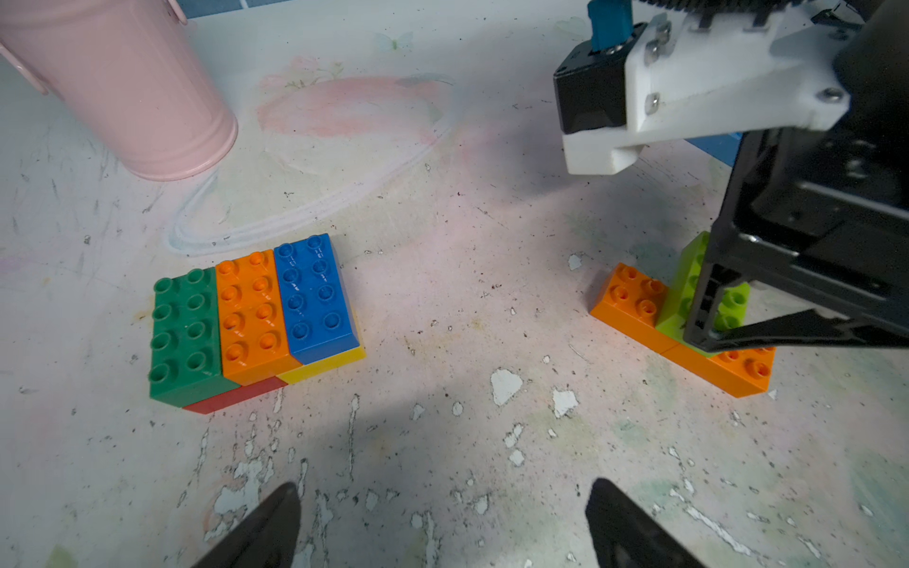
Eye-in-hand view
the finished block @ (187,379) lateral side ... left
lateral move to align with the pink cup (millimeters; use signs: + is right) ... -195
the finished block @ (187,379) camera distance (millimeters) ... 151
